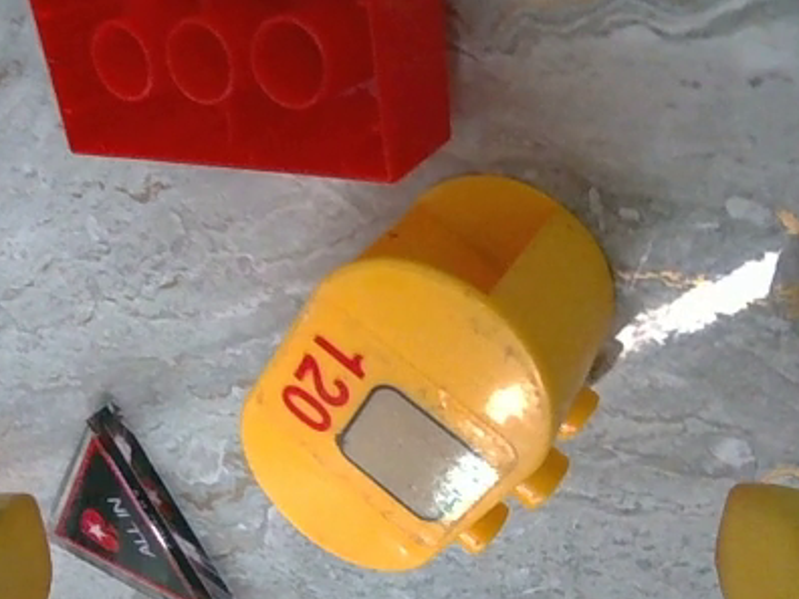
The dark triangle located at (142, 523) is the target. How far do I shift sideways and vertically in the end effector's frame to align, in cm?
left 6.3 cm, then down 8.9 cm
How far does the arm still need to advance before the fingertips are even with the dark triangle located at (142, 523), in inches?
3.5 in
